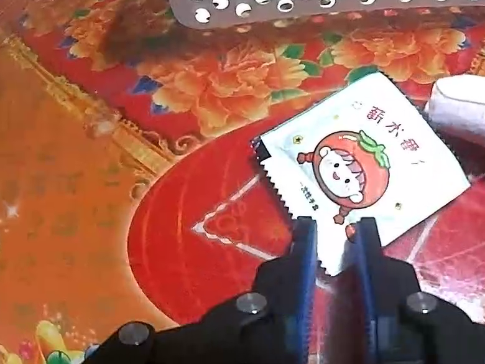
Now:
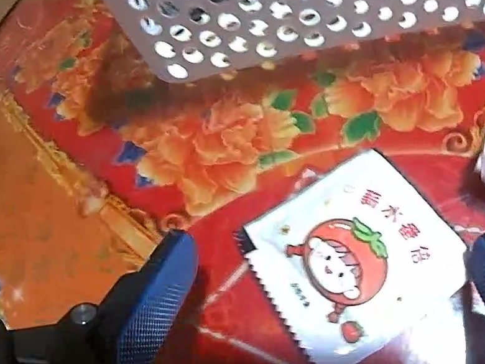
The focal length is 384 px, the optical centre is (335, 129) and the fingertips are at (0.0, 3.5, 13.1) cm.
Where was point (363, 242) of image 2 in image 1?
[368, 153]
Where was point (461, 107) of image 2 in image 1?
[448, 68]
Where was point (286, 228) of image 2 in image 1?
[299, 137]
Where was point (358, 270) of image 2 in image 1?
[362, 177]
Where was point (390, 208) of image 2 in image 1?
[393, 124]
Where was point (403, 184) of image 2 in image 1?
[406, 104]
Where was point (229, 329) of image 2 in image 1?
[237, 235]
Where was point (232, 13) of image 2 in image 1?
out of view
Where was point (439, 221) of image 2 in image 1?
[436, 139]
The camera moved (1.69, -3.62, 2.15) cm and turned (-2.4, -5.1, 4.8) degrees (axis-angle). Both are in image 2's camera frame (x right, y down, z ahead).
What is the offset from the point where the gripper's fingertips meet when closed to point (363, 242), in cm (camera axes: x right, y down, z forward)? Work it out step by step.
Same point in image 1: (368, 153)
Lens distortion: small
Corrected for the turn = (368, 153) rotated by (2.4, 5.1, -4.8) degrees = (404, 133)
Disparity in y = 133 - 242 = -109 px
Pixels from centre = 133 - 129 = 4 px
Depth = (focal length · move down - pixels from centre · move ahead) / disparity = (384 · (-3.62) - 4 · 2.15) / (-109) = (-1390.08 - 8.6) / (-109) = -1398.68 / (-109) = 12.8 cm
Right of the camera = (x - centre x) · depth / focal length = (363 - 335) · 12.8 / 384 = 0.9 cm
Down from the camera = (y - centre y) · depth / focal length = (242 - 129) · 12.8 / 384 = 3.8 cm
From the fingertips = (right, down, depth) - fingertips = (0.9, 3.8, 12.8) - (0.0, 3.5, 13.1) = (0.9, 0.3, -0.3) cm
Would the fingertips close on that exact spot? yes
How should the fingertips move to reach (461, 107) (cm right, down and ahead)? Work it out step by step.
Same point in image 1: (448, 68)
Lens distortion: small
Corrected for the turn = (448, 68) rotated by (2.4, 5.1, -4.8) degrees = (481, 38)
Disparity in y = 38 - 107 = -69 px
Pixels from centre = 38 - 129 = -91 px
Depth = (focal length · move down - pixels from centre · move ahead) / disparity = (384 · (-3.62) - (-91) · 2.15) / (-69) = (-1390.08 - (-195.65)) / (-69) = -1194.43 / (-69) = 17.3 cm
Right of the camera ≈ 5.9 cm
Down from the camera ≈ -1.0 cm
From the fingertips = (right, down, depth) - fingertips = (5.9, -1.0, 17.3) - (0.0, 3.5, 13.1) = (5.9, -4.5, 4.2) cm
Would the fingertips close on that exact spot? no
